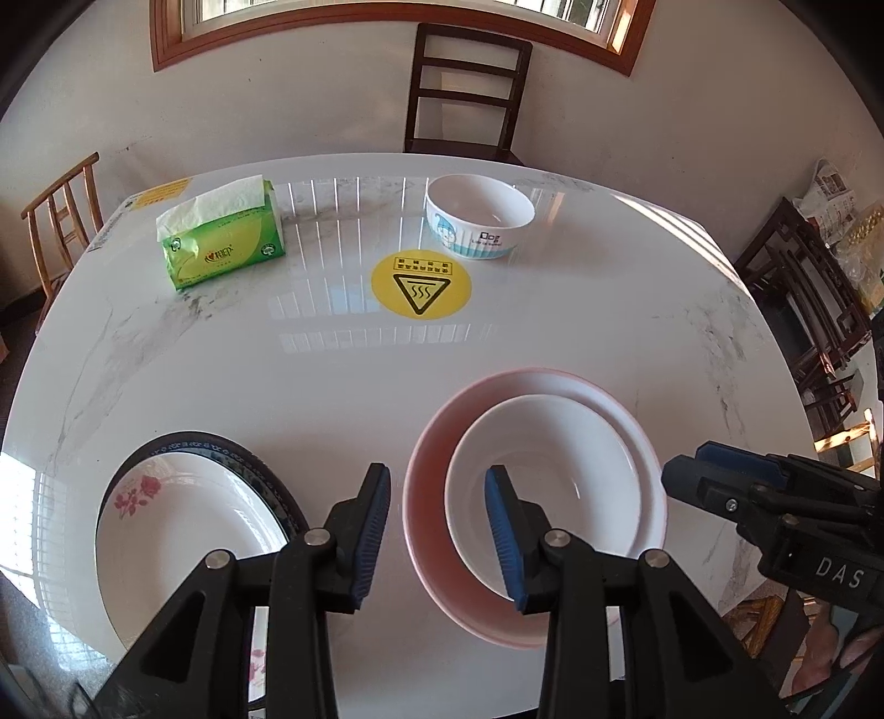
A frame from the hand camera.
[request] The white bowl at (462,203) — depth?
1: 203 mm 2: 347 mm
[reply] 2: 347 mm
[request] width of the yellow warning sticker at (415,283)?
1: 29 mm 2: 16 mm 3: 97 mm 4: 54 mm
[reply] 3: 97 mm
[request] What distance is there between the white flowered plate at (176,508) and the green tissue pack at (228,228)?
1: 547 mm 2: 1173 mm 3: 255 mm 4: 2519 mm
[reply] 3: 255 mm
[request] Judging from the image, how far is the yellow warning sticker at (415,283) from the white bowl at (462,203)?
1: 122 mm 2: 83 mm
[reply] 1: 122 mm
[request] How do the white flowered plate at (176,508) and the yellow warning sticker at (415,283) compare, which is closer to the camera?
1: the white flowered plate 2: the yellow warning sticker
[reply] 1: the white flowered plate
